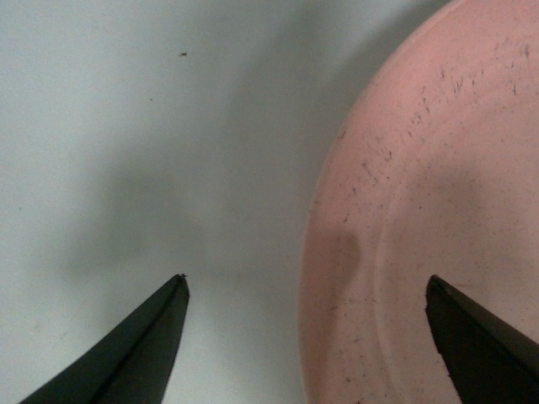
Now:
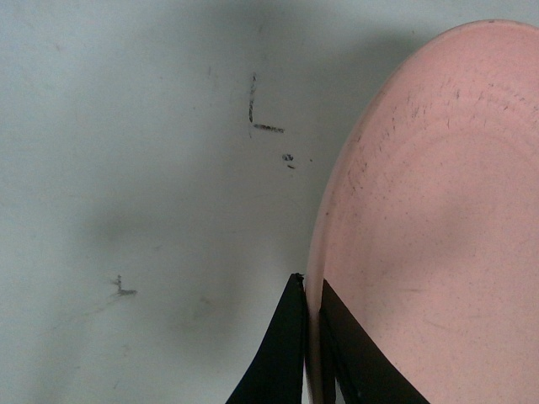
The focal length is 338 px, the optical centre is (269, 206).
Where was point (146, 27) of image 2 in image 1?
out of view
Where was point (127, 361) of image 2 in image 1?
out of view
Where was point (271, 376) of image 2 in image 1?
on the gripper
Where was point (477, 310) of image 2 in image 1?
out of view
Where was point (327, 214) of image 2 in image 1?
moved
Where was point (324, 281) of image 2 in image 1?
on the gripper
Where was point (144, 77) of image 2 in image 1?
out of view
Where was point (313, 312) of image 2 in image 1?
on the gripper
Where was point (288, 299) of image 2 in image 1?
on the gripper
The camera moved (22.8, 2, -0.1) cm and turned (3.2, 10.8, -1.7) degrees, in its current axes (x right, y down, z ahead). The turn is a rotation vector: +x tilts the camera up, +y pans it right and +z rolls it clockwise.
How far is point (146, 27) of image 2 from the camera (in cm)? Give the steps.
In image 1: out of view, so can't triangulate
Depth by eye ≈ 16.9 cm
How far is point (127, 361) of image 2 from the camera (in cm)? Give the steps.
In image 1: out of view, so can't triangulate
Depth by eye ≈ 15.1 cm
